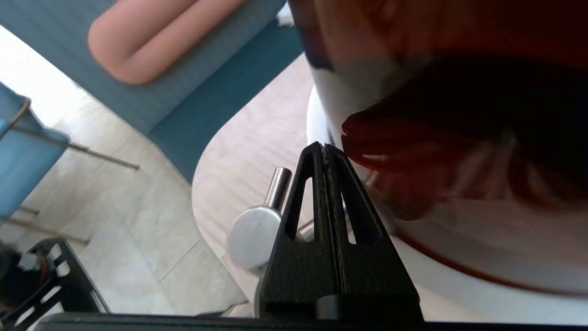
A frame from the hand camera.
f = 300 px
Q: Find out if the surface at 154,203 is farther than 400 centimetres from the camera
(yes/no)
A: No.
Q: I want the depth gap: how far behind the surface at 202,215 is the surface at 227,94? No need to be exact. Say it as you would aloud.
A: Fifty-nine centimetres.
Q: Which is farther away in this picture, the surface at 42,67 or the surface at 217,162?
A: The surface at 42,67.
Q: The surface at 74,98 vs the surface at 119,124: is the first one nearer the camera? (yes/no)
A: No.
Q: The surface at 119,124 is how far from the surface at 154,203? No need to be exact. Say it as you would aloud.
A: Eighty-one centimetres.
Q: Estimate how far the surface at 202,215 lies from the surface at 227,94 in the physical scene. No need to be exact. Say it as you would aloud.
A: Sixty-eight centimetres.
